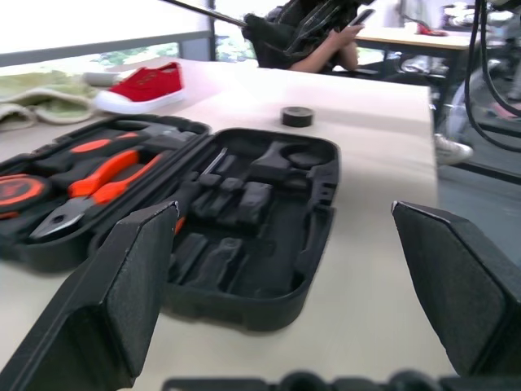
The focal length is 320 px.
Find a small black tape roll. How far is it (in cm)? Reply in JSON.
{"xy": [295, 117], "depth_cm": 46.2}
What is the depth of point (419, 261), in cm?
8.7
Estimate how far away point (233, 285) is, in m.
0.196
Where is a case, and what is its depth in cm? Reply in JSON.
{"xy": [252, 230], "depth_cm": 23.9}
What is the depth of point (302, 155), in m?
0.344
